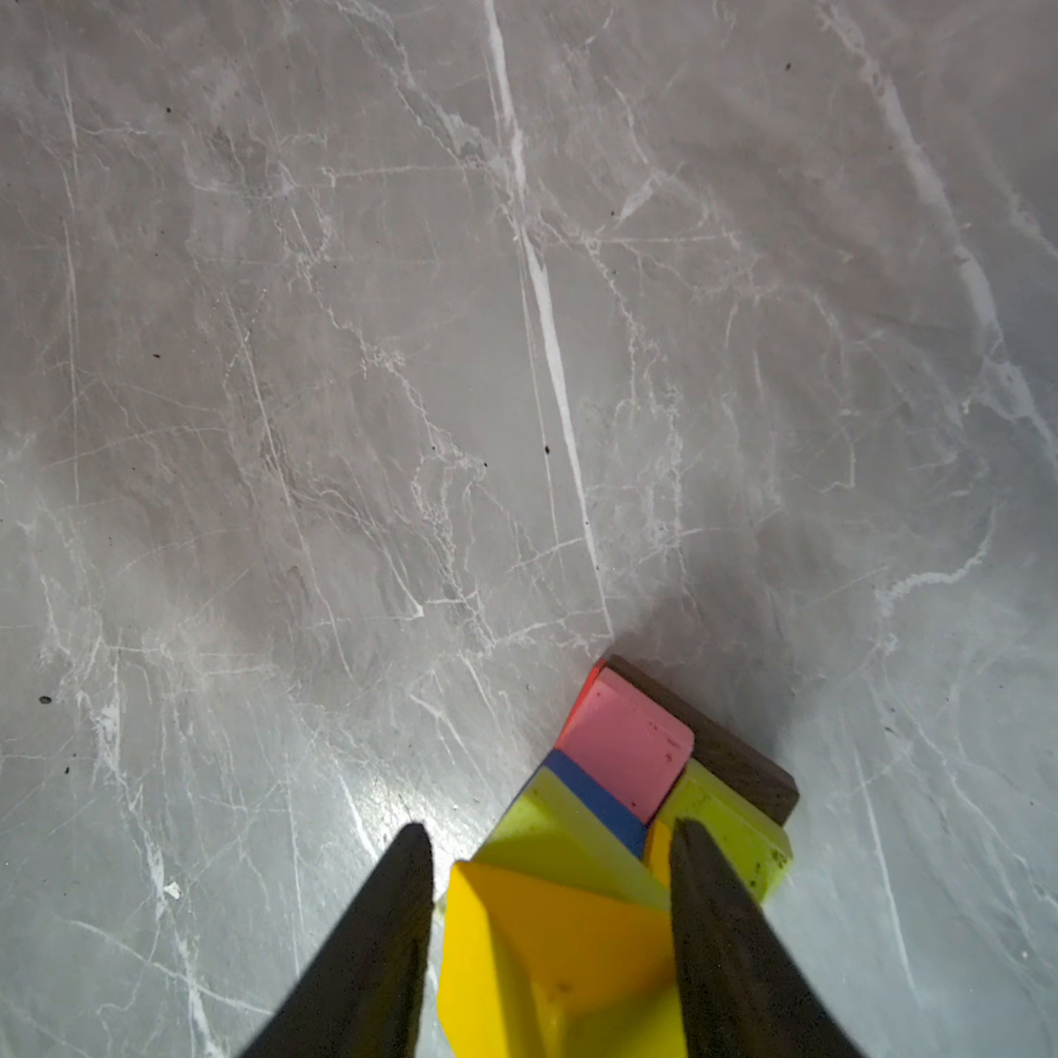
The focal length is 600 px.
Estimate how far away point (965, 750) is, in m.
0.171
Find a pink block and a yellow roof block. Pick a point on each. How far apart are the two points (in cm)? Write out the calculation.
Pink block: pixel (626, 738), depth: about 15.0 cm
Yellow roof block: pixel (749, 837), depth: about 14.3 cm
Offset across the image: about 3.5 cm
Depth offset = 15.0 - 14.3 = 0.7 cm
Distance = sqrt(offset across the image^2 + depth offset^2) = sqrt(3.5^2 + 0.7^2) = 3.6 cm
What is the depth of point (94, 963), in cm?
24.9
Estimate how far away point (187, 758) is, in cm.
24.0
